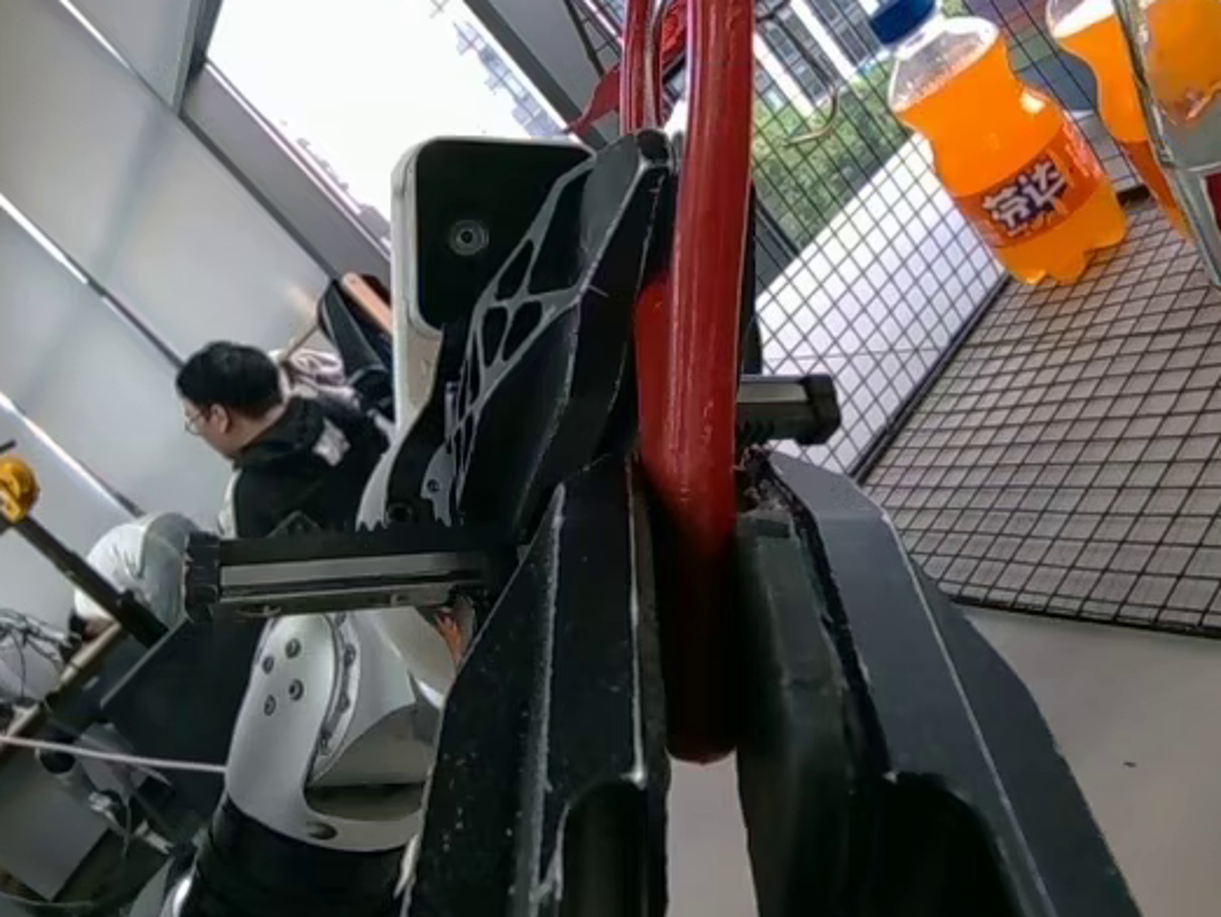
Work out how far the bottle at (1018, 169) is from the camera's viewpoint. Tell me briefly.
The depth of the bottle at (1018, 169) is 41.6 cm.
Next: overall length of the bottle at (1018, 169). Tell me briefly.
Tip to tip, the bottle at (1018, 169) measures about 15.0 cm.
